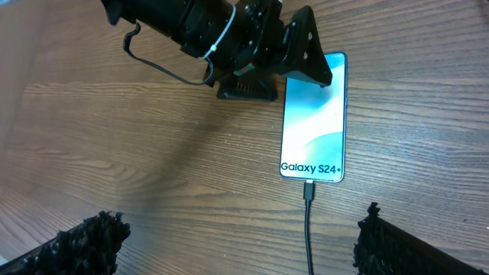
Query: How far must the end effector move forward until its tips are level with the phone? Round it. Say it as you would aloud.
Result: Twenty-two centimetres
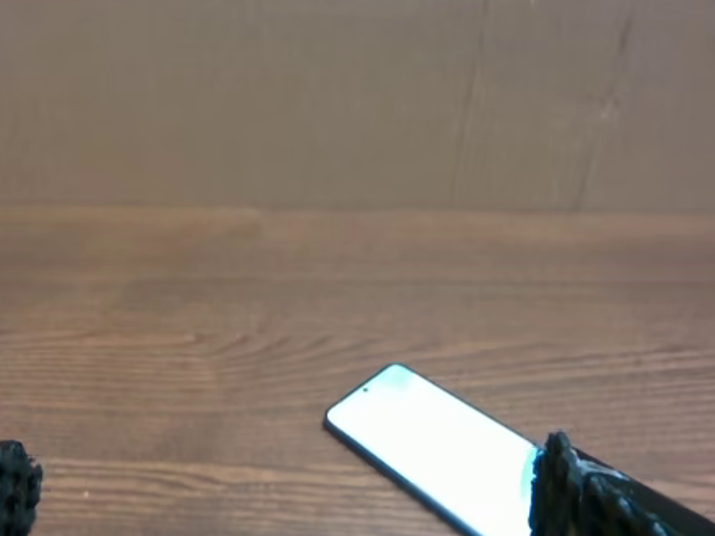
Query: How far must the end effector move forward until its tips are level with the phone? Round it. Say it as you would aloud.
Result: Seventeen centimetres
